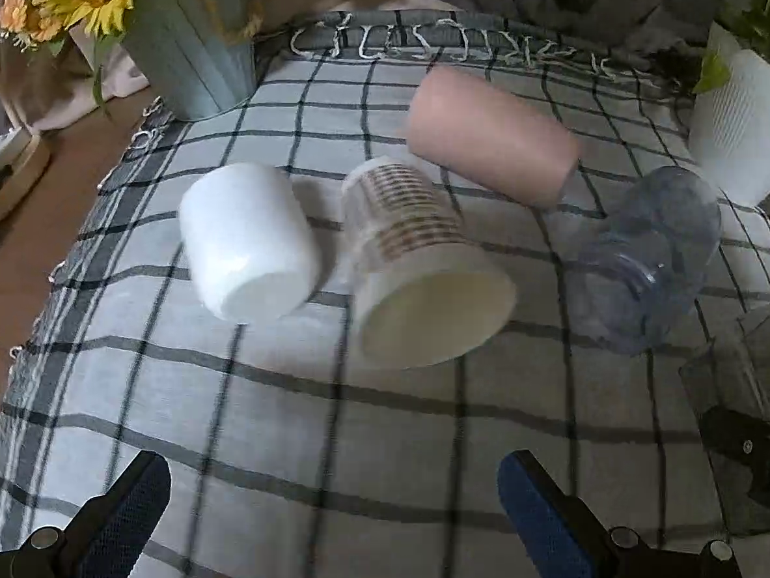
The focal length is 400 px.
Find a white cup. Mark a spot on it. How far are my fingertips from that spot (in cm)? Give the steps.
Where the fingertips would meet: at (333, 444), depth: about 13.1 cm
White cup: at (248, 244), depth: about 17.6 cm
Ahead = object depth - fingertip depth = 17.6 - 13.1 = 4.5 cm
Right of the fingertips: about -3.9 cm
Down from the fingertips: about -7.9 cm
Straight-line distance = sqrt(ahead^2 + right^2 + down^2) = sqrt(4.5^2 + (-3.9)^2 + (-7.9)^2) = 9.9 cm
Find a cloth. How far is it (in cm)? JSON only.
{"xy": [306, 485], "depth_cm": 17.8}
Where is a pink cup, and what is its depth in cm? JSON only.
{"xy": [489, 139], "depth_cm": 20.6}
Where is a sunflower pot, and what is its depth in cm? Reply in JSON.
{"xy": [196, 48], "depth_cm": 27.0}
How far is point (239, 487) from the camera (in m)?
0.181
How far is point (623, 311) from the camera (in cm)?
16.3
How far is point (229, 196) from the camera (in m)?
0.181
